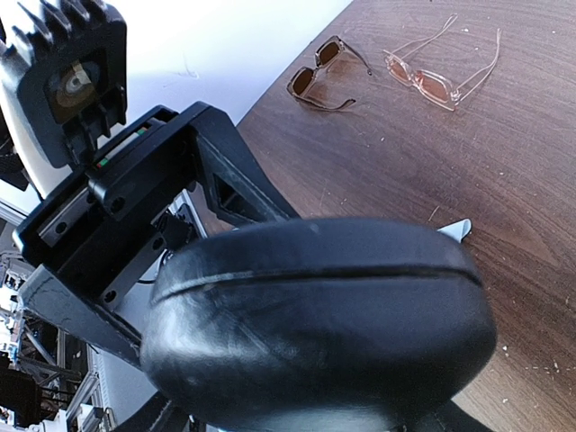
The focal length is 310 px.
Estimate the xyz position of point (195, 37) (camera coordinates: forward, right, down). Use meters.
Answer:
(0.561, -0.209, -0.381)

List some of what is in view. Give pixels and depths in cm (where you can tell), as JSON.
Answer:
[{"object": "dark-framed sunglasses", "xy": [322, 65], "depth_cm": 52.1}, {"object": "case", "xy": [314, 315], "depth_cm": 4.2}, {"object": "copper-framed sunglasses", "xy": [433, 76]}]

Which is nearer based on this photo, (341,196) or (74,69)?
(74,69)

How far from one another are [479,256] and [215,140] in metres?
0.242

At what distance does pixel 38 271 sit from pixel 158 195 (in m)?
0.074

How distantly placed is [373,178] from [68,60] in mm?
336

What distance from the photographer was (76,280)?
0.118m

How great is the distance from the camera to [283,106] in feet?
1.846

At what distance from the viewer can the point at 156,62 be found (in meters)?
0.551

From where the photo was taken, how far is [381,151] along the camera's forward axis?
0.367 meters

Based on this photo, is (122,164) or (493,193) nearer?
(122,164)

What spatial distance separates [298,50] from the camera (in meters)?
0.687

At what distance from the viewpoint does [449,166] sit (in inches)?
11.70

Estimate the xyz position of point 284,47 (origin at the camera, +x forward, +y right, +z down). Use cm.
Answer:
(66.8, -1.9, -40.5)

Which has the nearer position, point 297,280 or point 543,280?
point 297,280

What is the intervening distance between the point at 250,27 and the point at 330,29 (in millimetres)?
182

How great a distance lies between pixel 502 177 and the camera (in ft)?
0.829

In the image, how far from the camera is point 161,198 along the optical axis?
5.94 inches
